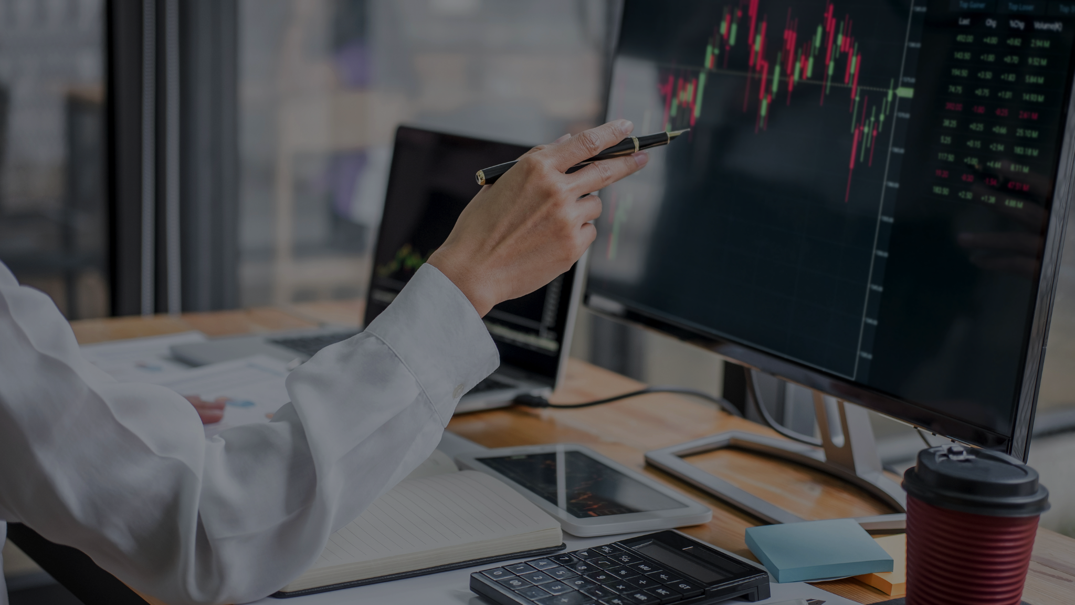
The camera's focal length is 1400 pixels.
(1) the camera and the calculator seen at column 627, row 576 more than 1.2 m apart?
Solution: nope
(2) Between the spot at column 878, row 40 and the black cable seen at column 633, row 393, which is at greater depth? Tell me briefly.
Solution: Looks like the black cable seen at column 633, row 393.
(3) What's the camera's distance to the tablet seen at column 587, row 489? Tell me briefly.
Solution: The camera is 0.946 m from the tablet seen at column 587, row 489.
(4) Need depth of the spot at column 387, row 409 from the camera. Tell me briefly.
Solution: Around 0.775 m.
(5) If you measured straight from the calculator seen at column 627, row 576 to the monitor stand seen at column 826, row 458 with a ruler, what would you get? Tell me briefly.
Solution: I get 0.279 m.
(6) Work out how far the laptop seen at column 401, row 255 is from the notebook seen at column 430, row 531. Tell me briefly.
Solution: Approximately 0.477 m.
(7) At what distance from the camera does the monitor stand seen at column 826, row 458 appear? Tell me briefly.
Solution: 1.029 m.
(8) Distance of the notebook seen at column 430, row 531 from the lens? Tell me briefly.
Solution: 0.850 m.
